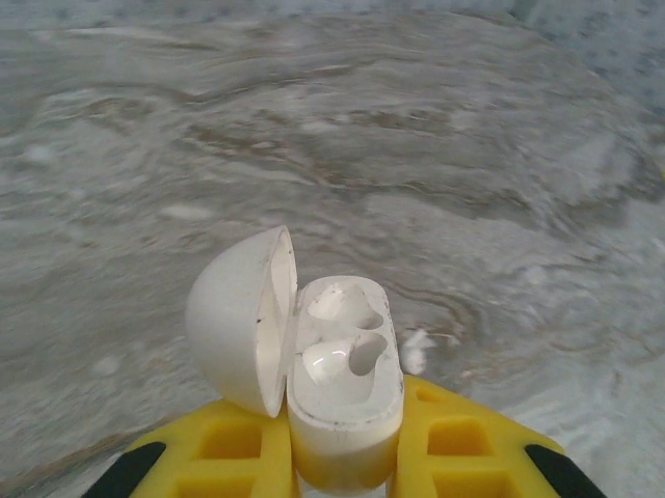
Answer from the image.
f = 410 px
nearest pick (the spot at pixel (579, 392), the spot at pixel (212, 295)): The spot at pixel (212, 295)
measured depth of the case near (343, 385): 2.8 inches
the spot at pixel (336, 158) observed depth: 14.1 inches
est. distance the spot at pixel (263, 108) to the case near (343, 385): 13.8 inches
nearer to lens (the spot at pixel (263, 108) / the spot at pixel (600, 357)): The spot at pixel (600, 357)
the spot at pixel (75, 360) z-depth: 8.2 inches
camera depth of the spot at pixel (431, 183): 14.5 inches
